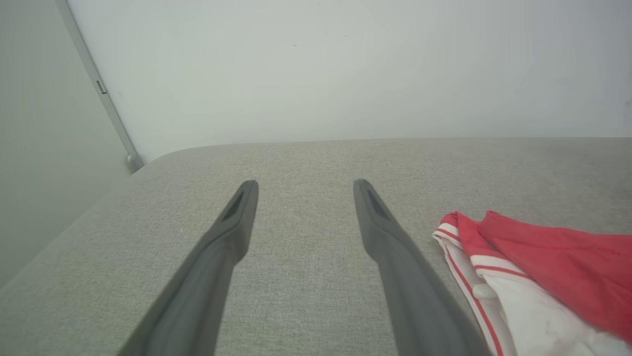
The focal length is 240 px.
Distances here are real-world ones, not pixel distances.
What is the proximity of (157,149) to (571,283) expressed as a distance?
0.917 m

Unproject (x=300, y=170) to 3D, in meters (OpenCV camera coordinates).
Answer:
(-0.023, 0.002, 0.372)

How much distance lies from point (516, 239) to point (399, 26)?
1.649ft

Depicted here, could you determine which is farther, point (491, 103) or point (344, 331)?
point (491, 103)

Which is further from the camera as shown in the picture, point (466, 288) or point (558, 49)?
point (558, 49)

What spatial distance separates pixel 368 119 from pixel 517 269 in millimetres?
507

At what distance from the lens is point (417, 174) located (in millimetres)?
337

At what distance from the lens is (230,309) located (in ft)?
0.641

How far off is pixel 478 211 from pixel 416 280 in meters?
0.257

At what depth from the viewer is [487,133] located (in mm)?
631

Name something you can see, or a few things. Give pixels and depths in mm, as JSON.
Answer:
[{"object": "garment", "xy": [542, 266], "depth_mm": 171}]

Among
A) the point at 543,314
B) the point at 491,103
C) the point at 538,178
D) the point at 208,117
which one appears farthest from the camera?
the point at 208,117

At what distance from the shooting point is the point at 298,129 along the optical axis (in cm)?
67.3

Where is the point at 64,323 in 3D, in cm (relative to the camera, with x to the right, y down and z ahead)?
(-21.9, 13.5, 19.3)

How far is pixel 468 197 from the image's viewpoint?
0.939ft

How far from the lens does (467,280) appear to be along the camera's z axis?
197 mm

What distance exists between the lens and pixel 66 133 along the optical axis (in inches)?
21.93

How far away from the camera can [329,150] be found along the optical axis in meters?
0.434
